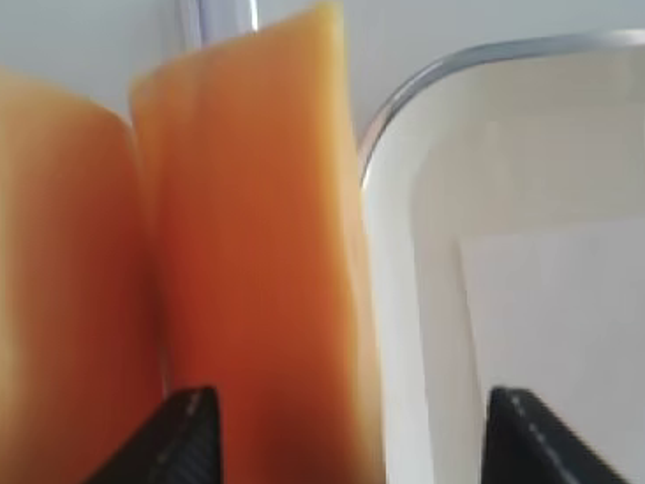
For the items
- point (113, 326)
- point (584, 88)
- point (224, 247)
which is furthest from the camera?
point (584, 88)

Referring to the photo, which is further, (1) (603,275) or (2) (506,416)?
(1) (603,275)

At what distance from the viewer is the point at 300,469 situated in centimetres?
11.4

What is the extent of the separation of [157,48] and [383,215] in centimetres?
6.0

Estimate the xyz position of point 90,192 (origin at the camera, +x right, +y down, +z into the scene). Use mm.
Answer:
(-38, -8, 144)

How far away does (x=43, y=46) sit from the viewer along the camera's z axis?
189mm

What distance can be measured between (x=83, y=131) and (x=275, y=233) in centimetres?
5.0

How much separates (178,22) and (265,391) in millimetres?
96

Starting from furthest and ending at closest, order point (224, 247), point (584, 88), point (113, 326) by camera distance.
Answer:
point (584, 88), point (113, 326), point (224, 247)

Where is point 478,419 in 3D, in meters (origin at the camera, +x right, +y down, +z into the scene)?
(0.033, 0.037, 0.181)

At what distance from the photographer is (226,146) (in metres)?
0.12

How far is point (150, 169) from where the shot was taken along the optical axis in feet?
0.51

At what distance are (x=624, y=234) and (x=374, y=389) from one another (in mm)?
92

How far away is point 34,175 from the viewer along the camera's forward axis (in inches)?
4.95

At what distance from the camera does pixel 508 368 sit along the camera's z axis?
0.18 m

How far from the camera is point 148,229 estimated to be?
0.17 meters

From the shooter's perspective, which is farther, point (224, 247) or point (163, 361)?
point (163, 361)

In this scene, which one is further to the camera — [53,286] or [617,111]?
[617,111]

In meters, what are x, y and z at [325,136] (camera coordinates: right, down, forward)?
(0.000, -0.012, 0.099)

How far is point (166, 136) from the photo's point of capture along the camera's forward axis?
143 mm

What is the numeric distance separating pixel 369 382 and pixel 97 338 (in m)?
0.06

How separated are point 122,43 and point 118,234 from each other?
2.09 inches

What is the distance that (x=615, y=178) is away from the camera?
176 mm
